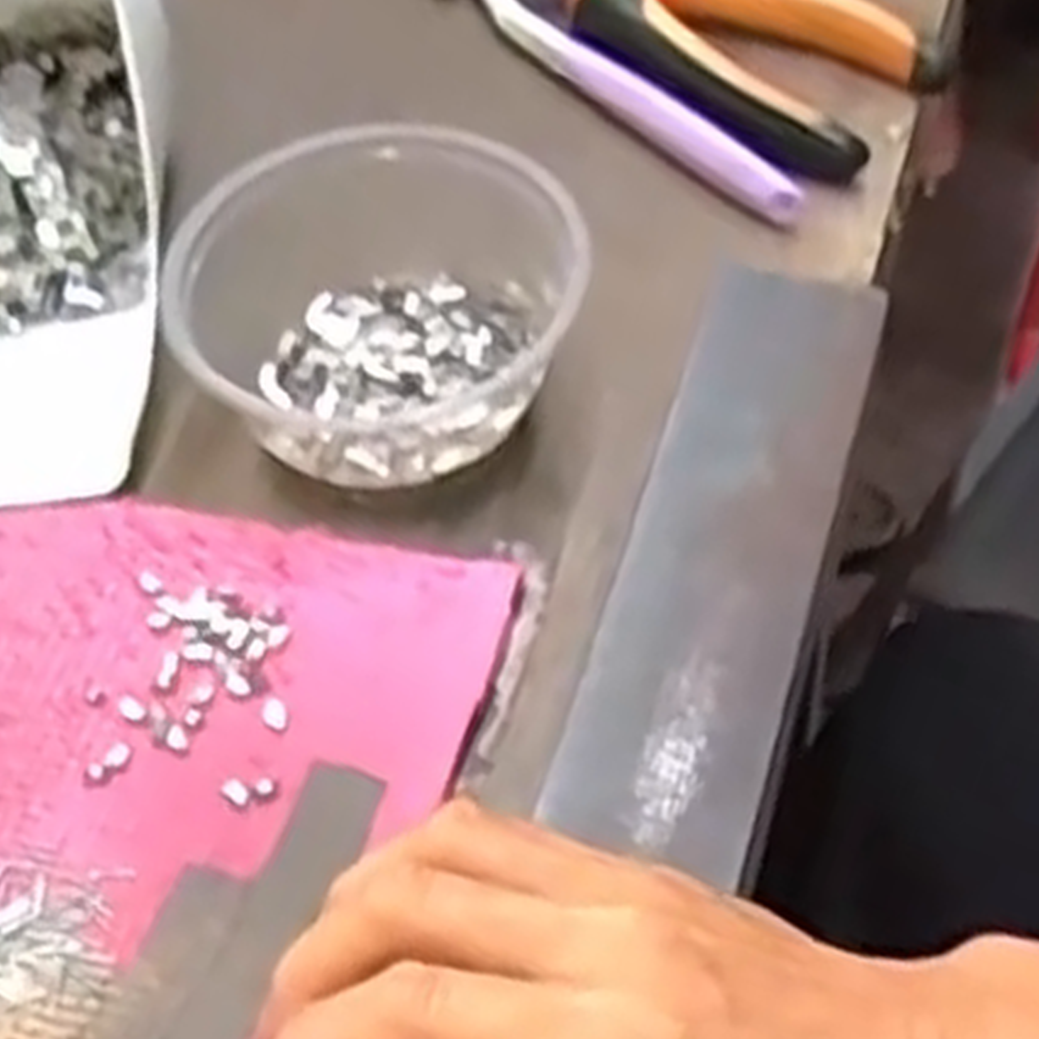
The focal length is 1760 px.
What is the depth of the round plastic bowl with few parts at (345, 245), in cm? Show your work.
Edge pixels: (158, 289), (586, 289)
Actual size ≈ 11.3 cm
Apparent size = 586 − 158 = 428 px
Distance from the camera = focal length × actual size ÷ apparent size = 1760 × 11.3 ÷ 428 = 46.5 cm
